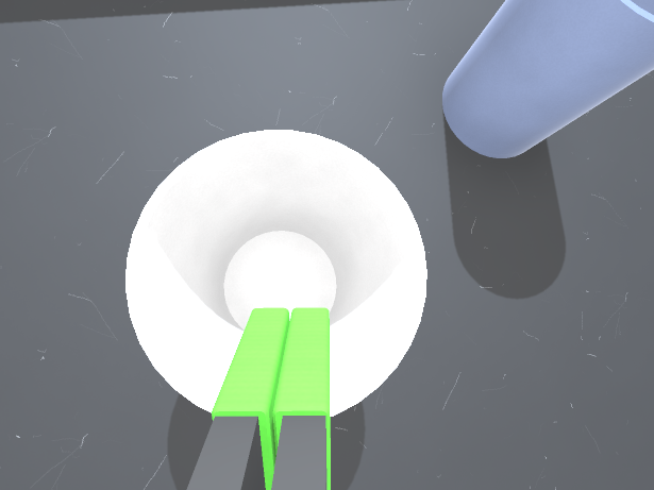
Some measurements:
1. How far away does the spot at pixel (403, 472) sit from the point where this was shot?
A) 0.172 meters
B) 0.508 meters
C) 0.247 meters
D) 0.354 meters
A
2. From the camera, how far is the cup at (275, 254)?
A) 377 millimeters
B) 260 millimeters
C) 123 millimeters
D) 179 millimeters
D
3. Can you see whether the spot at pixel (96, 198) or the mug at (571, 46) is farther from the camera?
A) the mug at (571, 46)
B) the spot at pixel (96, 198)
B
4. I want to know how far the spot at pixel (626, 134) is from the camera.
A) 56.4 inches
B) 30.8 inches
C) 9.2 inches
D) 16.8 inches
C
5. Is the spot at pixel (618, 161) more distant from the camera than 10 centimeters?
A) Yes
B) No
A
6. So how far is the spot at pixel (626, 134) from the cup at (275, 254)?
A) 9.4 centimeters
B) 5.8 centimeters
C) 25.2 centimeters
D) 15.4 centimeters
C
